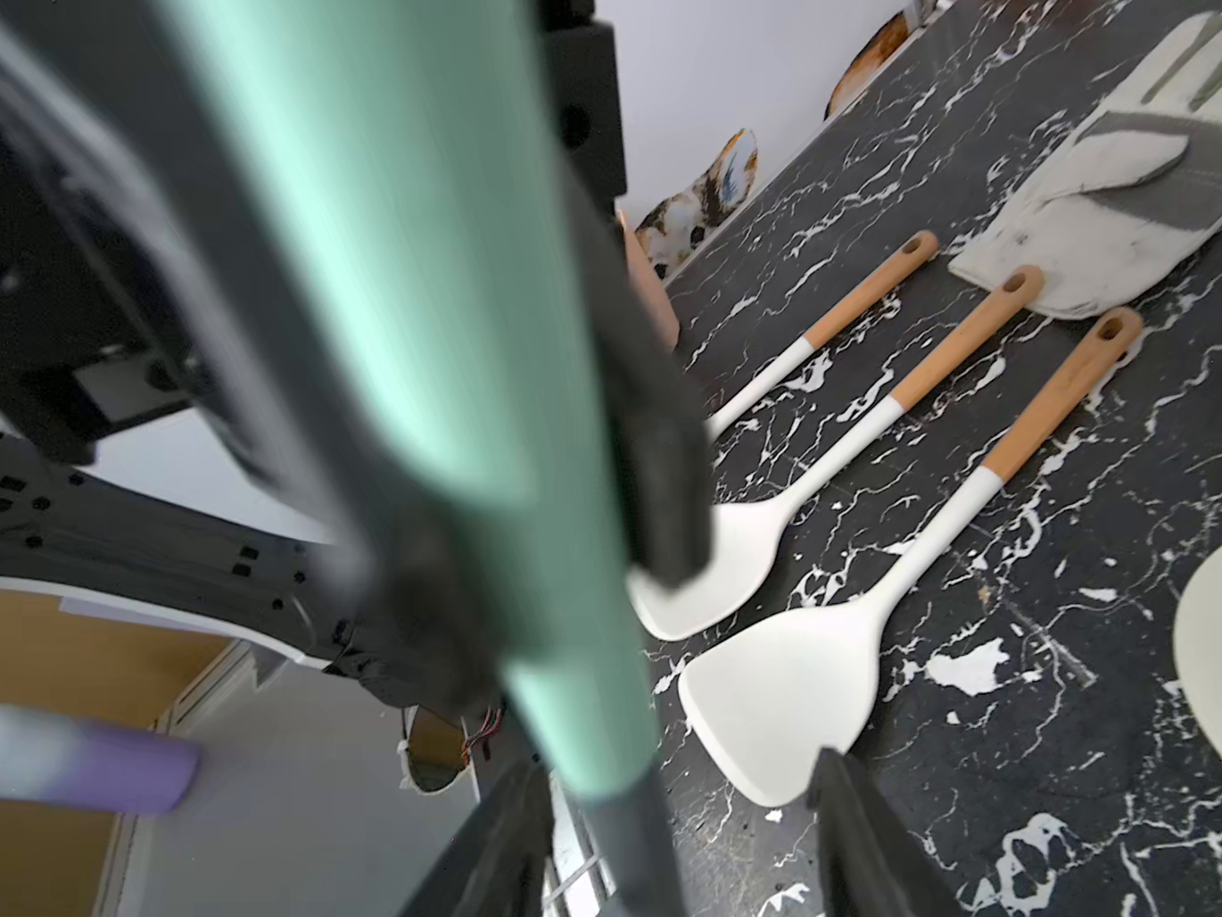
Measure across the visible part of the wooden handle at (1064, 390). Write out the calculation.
Actual size ≈ 12.0 cm
Edge pixels: (995, 473), (1133, 310)
Size in the image = √((1133 − 995)² + (473 − 310)²) = 214 px
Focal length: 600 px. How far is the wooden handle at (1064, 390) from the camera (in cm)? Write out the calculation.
Depth = focal length × actual size ÷ size in the image = 600 × 12.0 ÷ 214 = 33.6 cm
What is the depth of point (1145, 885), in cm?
24.7
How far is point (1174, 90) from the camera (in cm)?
42.2
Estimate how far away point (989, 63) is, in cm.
56.0
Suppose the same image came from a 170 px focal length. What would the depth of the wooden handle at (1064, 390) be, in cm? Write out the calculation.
Depth = focal length × actual size ÷ size in the image = 170 × 12.0 ÷ 214 = 9.5 cm
